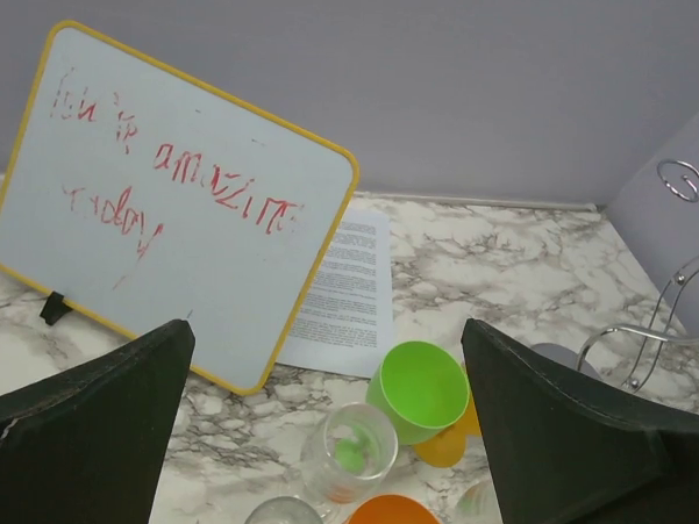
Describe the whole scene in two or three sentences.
A whiteboard with a yellow frame and red handwriting stands tilted on a marble-patterned surface, with a printed sheet of paper behind it. Several cups, including green, orange and clear ones, are near the front, and a curved metal wire object is on the right. Two dark gripper fingers reach in from the lower corners, and a plain grey wall is behind everything.

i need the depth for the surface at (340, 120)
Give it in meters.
It's 0.672 m away.

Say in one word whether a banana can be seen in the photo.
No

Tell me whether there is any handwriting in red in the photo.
Yes, there is.

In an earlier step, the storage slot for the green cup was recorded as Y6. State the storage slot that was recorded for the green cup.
The storage slot recorded for the green cup was Y6.

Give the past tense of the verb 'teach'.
Taught

